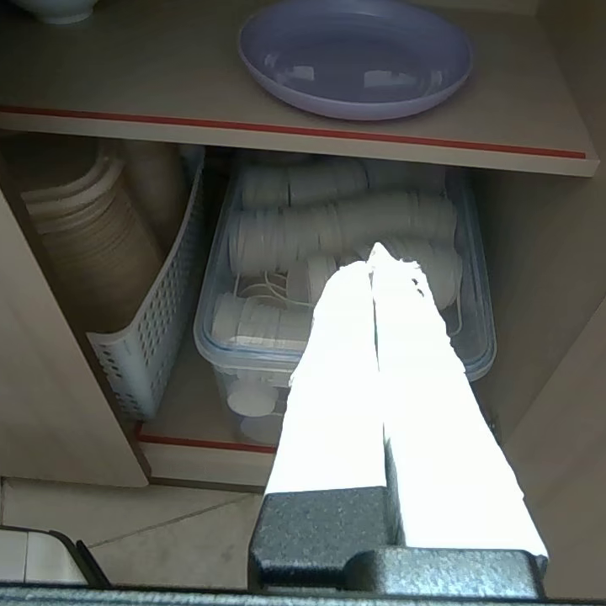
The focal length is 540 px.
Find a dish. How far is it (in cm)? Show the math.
Location: (355, 56)
Opposite edges: (242, 60), (472, 60)
Size in the image = 472 - 242 = 230 px
Actual size ~ 19.4 cm
Distance = focal length * actual size / size in the image = 540 * 19.4 / 230 = 45.5 cm
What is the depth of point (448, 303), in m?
0.634
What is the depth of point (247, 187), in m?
0.674
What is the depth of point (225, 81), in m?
0.447
